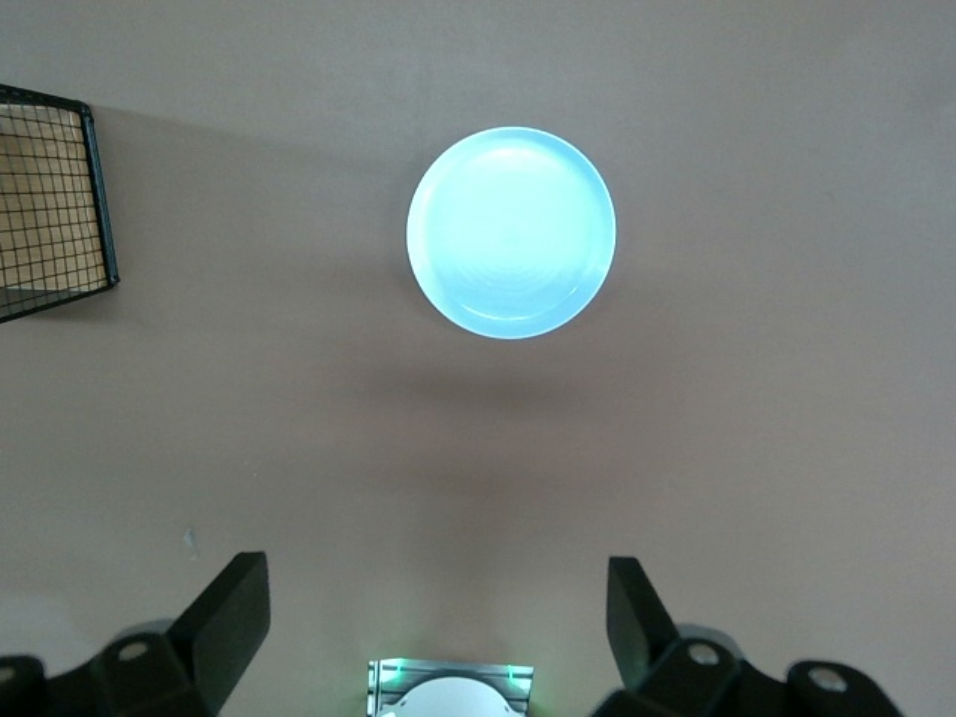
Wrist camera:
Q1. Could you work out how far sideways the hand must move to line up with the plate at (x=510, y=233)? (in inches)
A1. 1.6 inches to the right

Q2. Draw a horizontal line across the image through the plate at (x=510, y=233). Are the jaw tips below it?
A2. yes

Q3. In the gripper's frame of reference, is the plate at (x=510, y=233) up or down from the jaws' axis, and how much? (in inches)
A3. 5.2 inches up

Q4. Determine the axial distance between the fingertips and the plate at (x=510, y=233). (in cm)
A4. 38.0 centimetres

